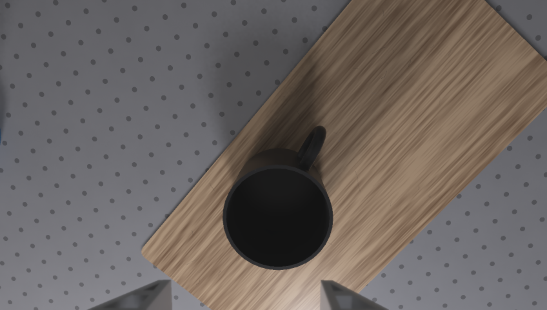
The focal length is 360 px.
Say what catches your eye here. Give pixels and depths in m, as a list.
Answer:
- mug (280, 207): 0.370 m

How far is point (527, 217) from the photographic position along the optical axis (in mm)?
371

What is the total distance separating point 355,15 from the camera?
337mm

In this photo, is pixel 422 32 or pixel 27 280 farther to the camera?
pixel 27 280

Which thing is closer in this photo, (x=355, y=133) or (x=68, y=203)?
(x=355, y=133)

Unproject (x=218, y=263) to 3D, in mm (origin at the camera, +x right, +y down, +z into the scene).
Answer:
(-60, 118, 388)

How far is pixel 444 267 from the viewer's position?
383mm

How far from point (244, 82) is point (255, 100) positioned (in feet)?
0.07

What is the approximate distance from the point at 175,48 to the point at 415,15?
9.12 inches

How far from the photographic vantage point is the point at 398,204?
369 mm

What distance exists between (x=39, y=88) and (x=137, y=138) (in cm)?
11.0

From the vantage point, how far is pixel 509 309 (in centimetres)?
39.0

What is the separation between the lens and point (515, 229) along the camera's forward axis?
37.3 centimetres

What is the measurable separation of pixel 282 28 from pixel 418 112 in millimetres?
156

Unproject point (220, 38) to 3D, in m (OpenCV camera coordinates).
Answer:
(-0.052, -0.113, 0.347)

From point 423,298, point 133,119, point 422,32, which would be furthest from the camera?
point 423,298

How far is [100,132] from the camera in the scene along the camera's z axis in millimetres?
367

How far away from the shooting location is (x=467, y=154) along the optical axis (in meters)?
0.36
